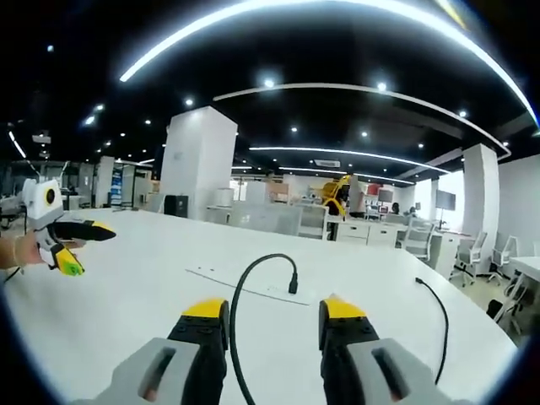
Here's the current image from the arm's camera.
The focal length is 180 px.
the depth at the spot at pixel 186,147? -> 8.8 feet
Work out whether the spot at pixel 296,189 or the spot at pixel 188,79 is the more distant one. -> The spot at pixel 296,189
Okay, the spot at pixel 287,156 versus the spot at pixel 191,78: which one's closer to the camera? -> The spot at pixel 191,78
